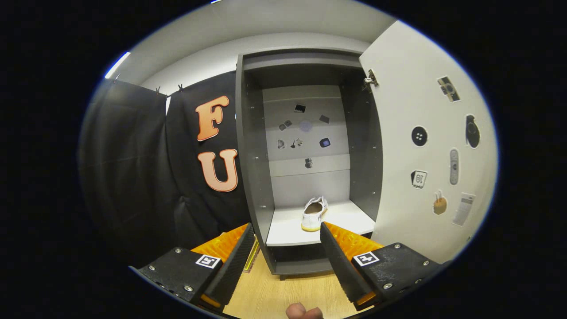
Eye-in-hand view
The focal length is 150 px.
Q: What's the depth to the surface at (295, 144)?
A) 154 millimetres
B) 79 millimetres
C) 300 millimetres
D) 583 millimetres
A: D)
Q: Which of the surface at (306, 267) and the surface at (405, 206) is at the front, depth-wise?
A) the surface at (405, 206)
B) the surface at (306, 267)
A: A)
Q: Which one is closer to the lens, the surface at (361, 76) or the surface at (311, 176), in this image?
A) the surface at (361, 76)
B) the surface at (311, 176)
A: A)
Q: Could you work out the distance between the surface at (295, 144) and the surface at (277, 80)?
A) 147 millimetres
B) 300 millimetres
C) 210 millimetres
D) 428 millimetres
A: B)
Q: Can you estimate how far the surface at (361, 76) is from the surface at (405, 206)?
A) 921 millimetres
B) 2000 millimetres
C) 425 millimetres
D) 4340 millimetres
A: C)
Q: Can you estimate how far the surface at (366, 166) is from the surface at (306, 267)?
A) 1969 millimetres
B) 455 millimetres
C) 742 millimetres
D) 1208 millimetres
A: B)
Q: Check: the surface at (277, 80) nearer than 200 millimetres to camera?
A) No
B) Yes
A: A)
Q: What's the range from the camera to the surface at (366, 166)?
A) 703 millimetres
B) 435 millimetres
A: B)
